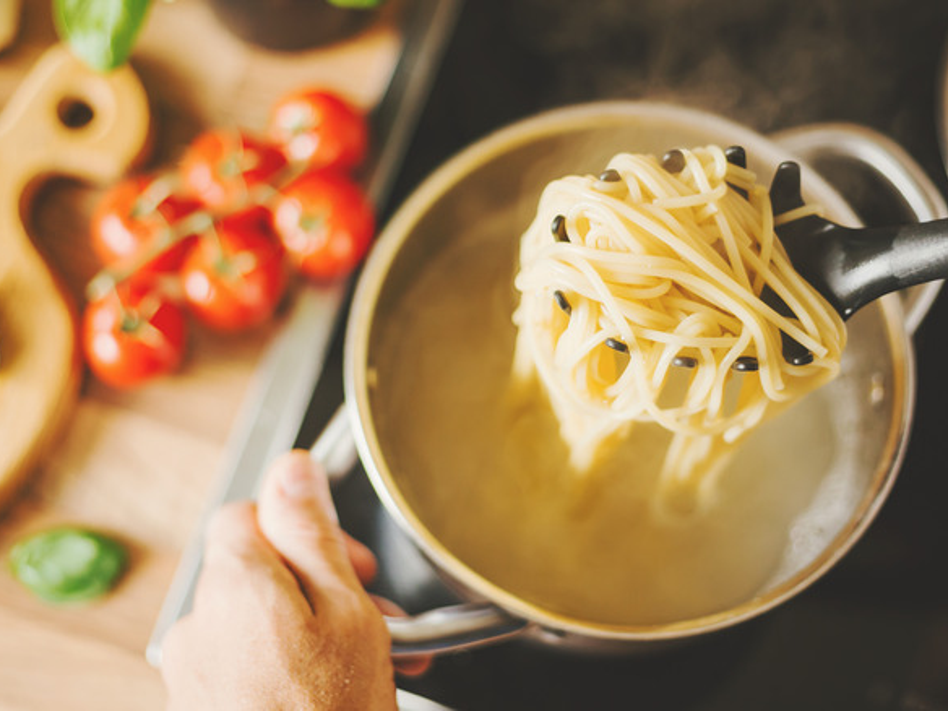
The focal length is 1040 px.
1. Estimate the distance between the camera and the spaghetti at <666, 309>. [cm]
Roughly 33.3 centimetres
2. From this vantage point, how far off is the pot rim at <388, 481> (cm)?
Roughly 35.0 centimetres
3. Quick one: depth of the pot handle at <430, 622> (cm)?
Roughly 36.0 centimetres
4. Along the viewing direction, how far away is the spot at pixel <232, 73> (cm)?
Roughly 52.2 centimetres
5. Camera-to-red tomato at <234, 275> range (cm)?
Roughly 46.9 centimetres
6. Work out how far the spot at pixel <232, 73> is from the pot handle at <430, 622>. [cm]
Roughly 30.4 centimetres
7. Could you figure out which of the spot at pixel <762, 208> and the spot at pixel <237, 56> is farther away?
The spot at pixel <237, 56>
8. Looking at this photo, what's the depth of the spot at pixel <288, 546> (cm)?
Roughly 38.1 centimetres
